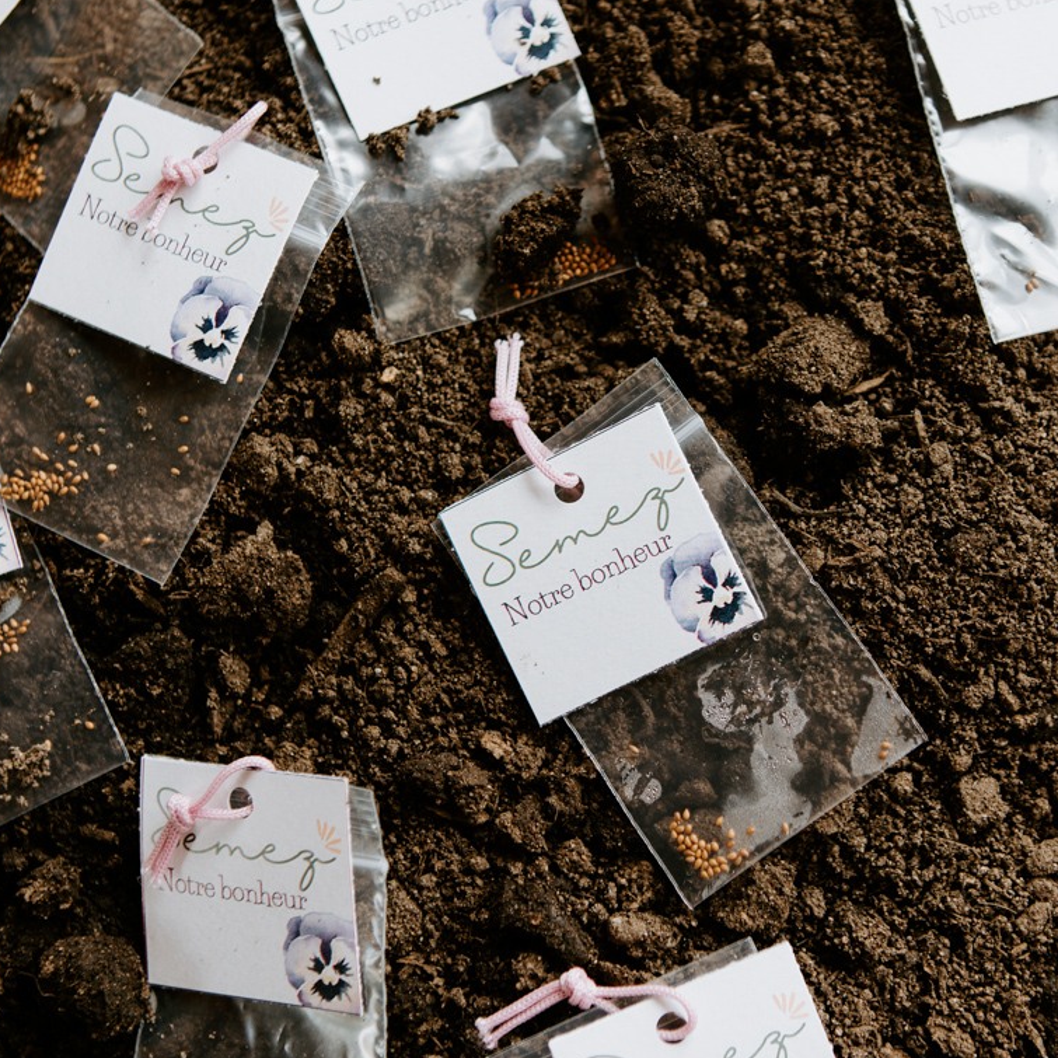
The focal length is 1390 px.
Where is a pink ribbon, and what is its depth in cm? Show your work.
Position in the image: (579, 1001)
Edges: (477, 1020), (685, 1001)
Size in pixels = sqrt((685 - 477)^2 + (1020 - 1001)^2) = 209 px
Real size ≈ 3.2 cm
Distance = focal length * real size / size in pixels = 1390 * 3.2 / 209 = 21.3 cm
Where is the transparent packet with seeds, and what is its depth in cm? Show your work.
Position in the image: (739, 687)
Edges: (656, 360), (770, 851)
Size in pixels = sqrt((770 - 656)^2 + (851 - 360)^2) = 504 px
Real size ≈ 7.9 cm
Distance = focal length * real size / size in pixels = 1390 * 7.9 / 504 = 21.8 cm
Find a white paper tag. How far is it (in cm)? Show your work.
Position in the image: (601, 566)
Edges: (486, 614), (715, 520)
Size in pixels = sqrt((715 - 486)^2 + (614 - 520)^2) = 248 px
Real size ≈ 3.8 cm
Distance = focal length * real size / size in pixels = 1390 * 3.8 / 248 = 21.3 cm
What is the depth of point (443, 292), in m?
0.232
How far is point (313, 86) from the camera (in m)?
0.236
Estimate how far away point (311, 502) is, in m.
0.228
